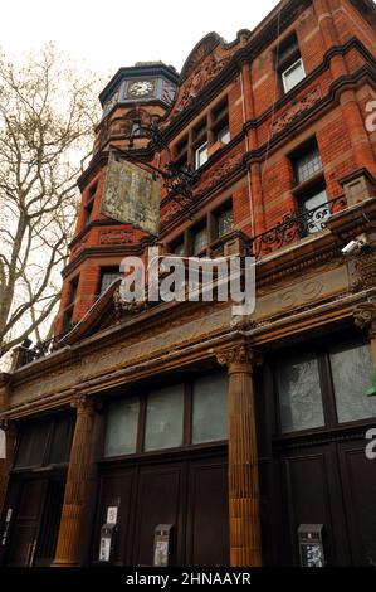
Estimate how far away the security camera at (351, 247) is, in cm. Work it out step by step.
Opposite edges: (341, 252), (364, 242)
Physical size ~ 36.7 cm
Apparent size = sqrt((364 - 341)**2 + (252 - 242)**2) = 25 px
Focal length ~ 400 px
Depth = focal length * physical size / apparent size = 400 * 36.7 / 25 = 587.2 cm
